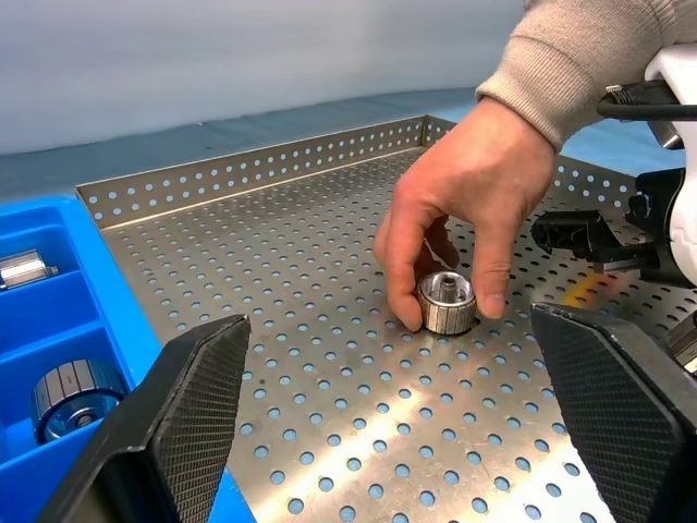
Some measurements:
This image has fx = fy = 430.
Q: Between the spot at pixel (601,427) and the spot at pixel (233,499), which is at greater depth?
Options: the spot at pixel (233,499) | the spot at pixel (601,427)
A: the spot at pixel (233,499)
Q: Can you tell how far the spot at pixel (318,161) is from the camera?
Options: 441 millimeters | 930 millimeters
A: 441 millimeters
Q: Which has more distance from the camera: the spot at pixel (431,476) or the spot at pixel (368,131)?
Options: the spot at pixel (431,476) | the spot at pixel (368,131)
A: the spot at pixel (368,131)
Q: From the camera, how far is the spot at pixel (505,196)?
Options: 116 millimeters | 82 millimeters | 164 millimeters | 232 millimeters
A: 232 millimeters
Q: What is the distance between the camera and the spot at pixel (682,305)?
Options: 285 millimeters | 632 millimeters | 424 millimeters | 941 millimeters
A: 285 millimeters
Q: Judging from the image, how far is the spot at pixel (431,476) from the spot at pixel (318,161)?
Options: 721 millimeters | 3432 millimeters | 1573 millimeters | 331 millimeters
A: 331 millimeters
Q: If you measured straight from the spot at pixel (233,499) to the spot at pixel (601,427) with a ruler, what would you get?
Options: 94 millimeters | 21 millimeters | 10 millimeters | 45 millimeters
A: 94 millimeters
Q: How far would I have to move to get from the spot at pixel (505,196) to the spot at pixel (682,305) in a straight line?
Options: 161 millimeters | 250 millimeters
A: 161 millimeters
